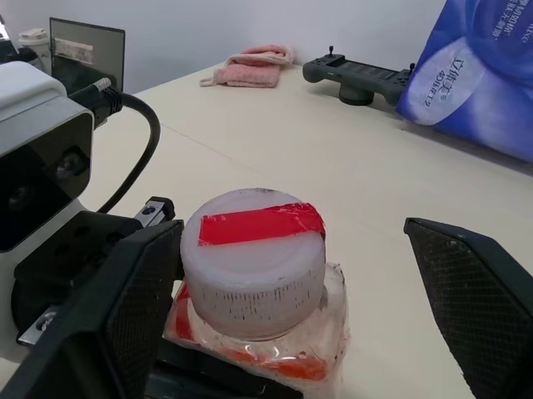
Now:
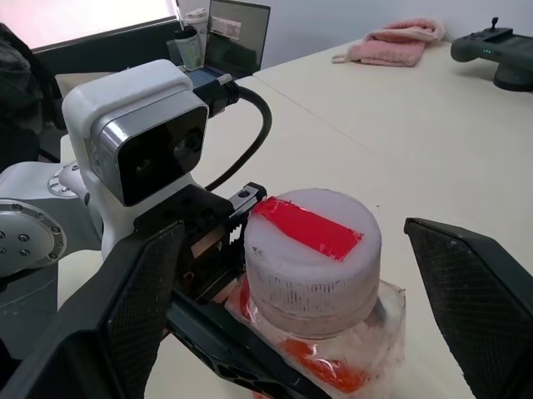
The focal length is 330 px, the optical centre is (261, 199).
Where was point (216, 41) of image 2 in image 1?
[65, 66]
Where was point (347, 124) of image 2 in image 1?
[227, 145]
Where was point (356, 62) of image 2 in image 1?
[223, 85]
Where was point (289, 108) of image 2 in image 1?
[165, 134]
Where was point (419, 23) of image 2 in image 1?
[272, 49]
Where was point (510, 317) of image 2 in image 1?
on the gripper
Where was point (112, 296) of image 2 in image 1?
on the gripper
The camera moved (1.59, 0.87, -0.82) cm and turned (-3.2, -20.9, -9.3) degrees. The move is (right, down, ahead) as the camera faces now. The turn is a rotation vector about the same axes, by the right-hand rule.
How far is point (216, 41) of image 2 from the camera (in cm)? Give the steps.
Match in image 1: (65, 66)
Lens distortion: small
With the camera's turn undone = (65, 66) rotated by (3.2, 20.9, 9.3) degrees = (223, 43)
Parallax in x = 223 − 216 = 7 px, too small to triangulate
Estimated depth ≈ 103.1 cm
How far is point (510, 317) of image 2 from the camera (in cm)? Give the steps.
Match in image 1: it moves with the camera, so can't triangulate
Estimated depth ≈ 6.1 cm
